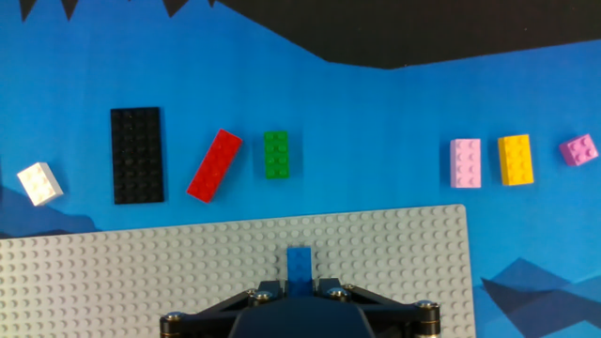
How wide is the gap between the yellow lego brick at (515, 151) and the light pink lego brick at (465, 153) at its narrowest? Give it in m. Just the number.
0.014
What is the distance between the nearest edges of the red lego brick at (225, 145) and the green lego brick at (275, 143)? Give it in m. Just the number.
0.015
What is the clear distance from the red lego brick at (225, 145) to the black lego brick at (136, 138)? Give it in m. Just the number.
0.018
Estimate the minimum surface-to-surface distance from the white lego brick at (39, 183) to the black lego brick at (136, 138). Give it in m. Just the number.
0.034
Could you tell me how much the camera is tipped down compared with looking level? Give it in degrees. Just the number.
88
